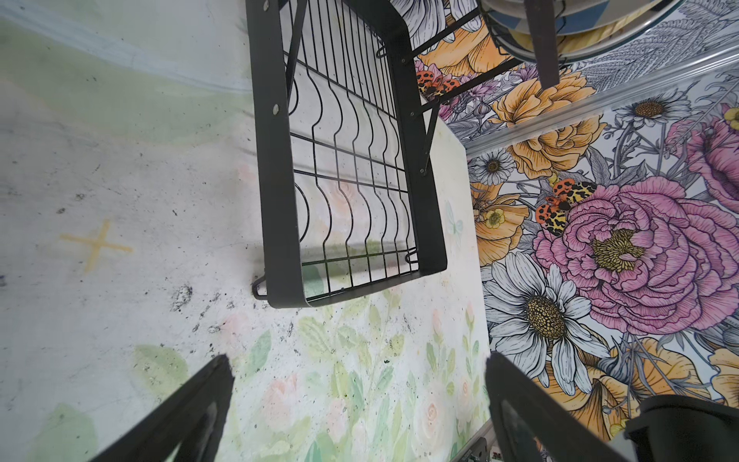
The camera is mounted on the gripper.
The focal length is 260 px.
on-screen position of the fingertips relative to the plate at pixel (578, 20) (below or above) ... below
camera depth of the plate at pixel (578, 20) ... 23cm
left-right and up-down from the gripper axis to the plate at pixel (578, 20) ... right: 20cm, up: 14cm
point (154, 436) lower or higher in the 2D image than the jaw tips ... lower
